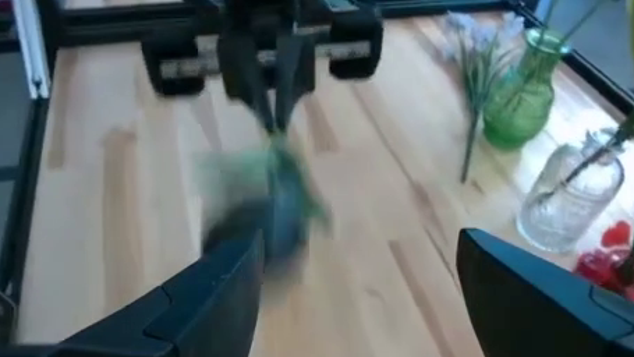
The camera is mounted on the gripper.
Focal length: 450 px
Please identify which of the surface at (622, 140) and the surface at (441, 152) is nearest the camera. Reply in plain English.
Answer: From the camera's viewpoint, the closer of the surface at (622, 140) and the surface at (441, 152) is the surface at (622, 140).
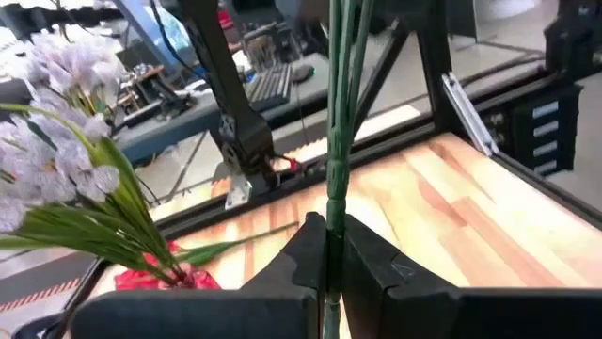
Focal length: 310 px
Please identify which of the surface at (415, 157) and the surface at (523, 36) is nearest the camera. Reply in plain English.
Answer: From the camera's viewpoint, the closer of the surface at (415, 157) and the surface at (523, 36) is the surface at (415, 157).
